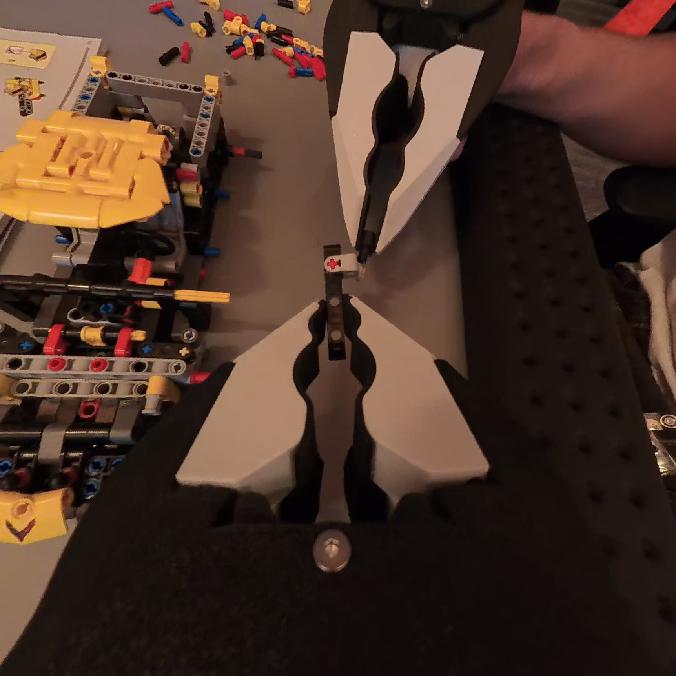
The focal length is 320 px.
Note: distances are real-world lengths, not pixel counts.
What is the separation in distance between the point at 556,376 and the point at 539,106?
234 mm

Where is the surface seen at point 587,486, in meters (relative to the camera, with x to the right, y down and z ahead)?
(0.120, 0.072, 0.154)

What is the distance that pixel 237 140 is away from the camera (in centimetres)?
23.9

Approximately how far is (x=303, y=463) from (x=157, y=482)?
0.096ft

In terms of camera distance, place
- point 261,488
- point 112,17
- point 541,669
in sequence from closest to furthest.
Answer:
point 541,669, point 261,488, point 112,17

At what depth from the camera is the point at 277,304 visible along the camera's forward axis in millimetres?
192

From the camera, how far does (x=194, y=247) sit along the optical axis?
7.17 inches

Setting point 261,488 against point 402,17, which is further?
point 402,17

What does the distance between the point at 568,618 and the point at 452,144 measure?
0.170 meters

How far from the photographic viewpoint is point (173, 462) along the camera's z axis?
67mm

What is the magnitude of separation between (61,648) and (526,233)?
10.46 inches

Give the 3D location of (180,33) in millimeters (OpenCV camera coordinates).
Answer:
(-142, -275, 278)

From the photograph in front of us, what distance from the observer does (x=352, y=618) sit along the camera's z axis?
44mm

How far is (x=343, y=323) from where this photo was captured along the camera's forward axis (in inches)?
5.51

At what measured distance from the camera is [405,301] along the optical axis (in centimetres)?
20.5

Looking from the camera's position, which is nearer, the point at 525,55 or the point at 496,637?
the point at 496,637

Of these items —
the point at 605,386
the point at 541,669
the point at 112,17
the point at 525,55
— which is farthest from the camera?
the point at 112,17

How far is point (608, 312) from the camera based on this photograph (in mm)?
199

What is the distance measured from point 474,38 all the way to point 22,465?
0.267m

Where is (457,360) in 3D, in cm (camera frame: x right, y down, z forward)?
(7.3, 1.3, 19.4)

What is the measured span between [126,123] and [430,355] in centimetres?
17.0

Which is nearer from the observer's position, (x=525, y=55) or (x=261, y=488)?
(x=261, y=488)

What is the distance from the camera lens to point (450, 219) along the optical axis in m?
0.239
